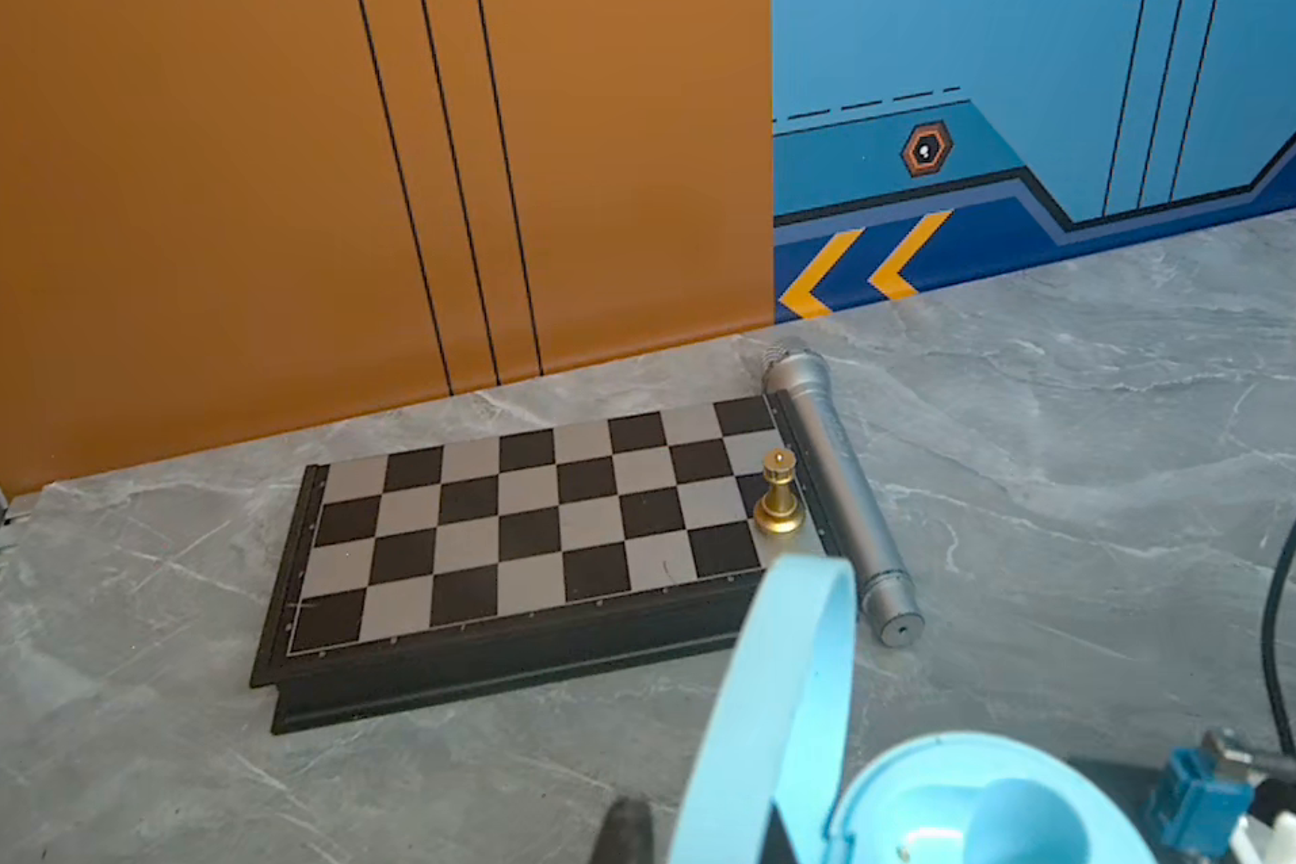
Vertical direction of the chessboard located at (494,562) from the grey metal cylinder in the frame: down
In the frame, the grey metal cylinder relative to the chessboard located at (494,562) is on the right.
